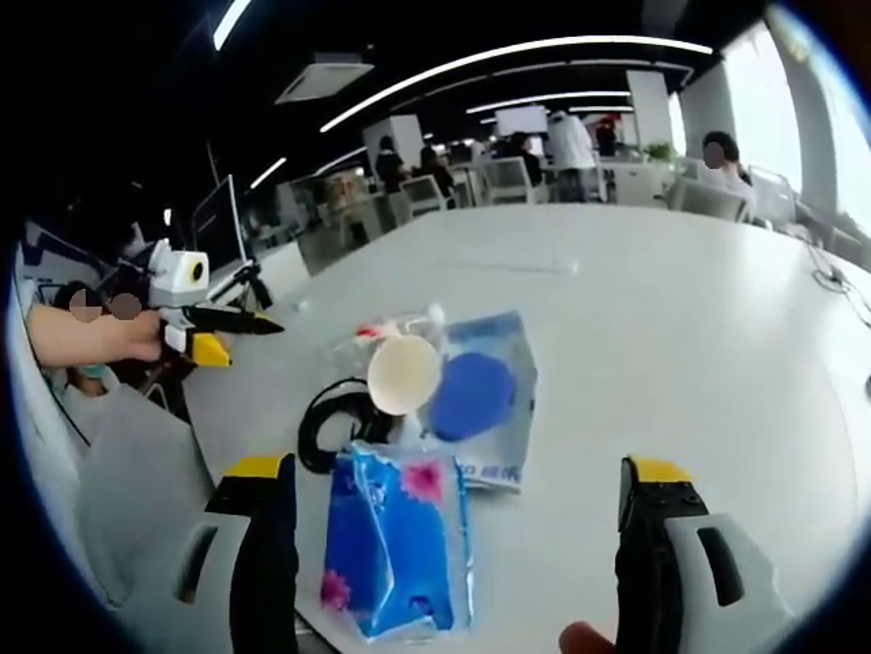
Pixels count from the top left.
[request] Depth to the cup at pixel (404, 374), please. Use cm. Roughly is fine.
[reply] Approximately 26 cm.
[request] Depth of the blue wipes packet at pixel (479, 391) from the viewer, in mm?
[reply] 279 mm.
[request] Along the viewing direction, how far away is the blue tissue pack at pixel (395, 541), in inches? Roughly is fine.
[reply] Estimated at 6 in.
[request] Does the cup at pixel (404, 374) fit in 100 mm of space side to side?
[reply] Yes
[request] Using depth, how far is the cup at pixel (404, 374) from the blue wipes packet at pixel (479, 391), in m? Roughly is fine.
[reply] It's about 0.08 m.
